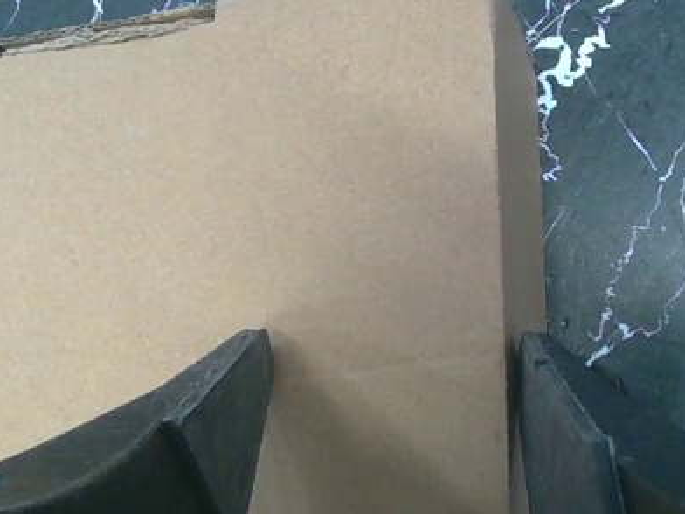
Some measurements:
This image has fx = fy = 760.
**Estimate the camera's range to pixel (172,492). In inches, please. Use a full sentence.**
The picture puts pixel (172,492) at a depth of 3.7 inches.

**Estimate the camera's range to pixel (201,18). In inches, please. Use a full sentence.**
The picture puts pixel (201,18) at a depth of 6.6 inches.

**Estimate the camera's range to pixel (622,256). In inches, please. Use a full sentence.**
The picture puts pixel (622,256) at a depth of 7.3 inches.

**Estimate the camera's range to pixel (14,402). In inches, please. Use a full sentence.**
The picture puts pixel (14,402) at a depth of 6.9 inches.

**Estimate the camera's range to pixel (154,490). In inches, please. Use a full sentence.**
The picture puts pixel (154,490) at a depth of 3.4 inches.

